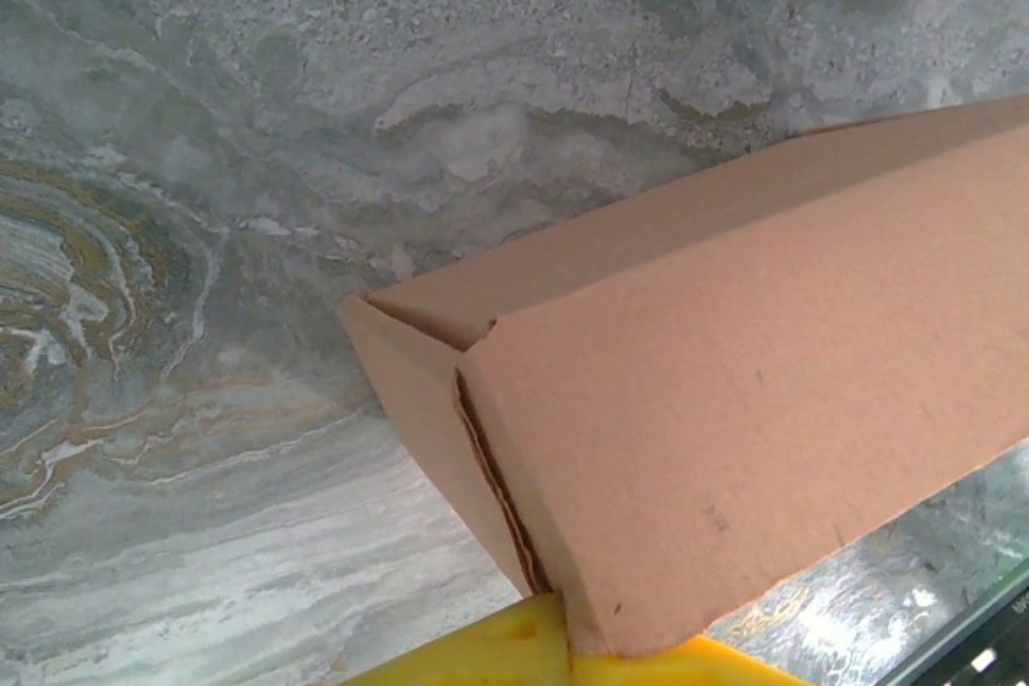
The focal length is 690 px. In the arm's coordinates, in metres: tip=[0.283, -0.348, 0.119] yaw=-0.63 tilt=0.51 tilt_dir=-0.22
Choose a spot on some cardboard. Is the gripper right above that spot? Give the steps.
Cardboard: at (670, 395)
Going straight down, the gripper lands at: (395, 435)
Gap right in the picture ≈ 0.009 m
Gap up in the picture ≈ 0.035 m
Picture right, in the arm's axes = (cos(yaw), sin(yaw)) = (cos(-0.63), sin(-0.63)) = (0.808, -0.589)
Picture up, in the arm's axes = (-sin(yaw), cos(yaw)) = (0.589, 0.808)
Move = gap right * picture right + gap up * picture up = 0.009 * (0.808, -0.589) + 0.035 * (0.589, 0.808) = (0.028, 0.023) m
Goal = tip + move = (0.283, -0.348) + (0.028, 0.023) = (0.311, -0.325) m
Distance to move = sqrt(0.028^2 + 0.023^2) = 0.036 m
Lined up (within 0.02 m)? 0.036 >= 0.02, so no
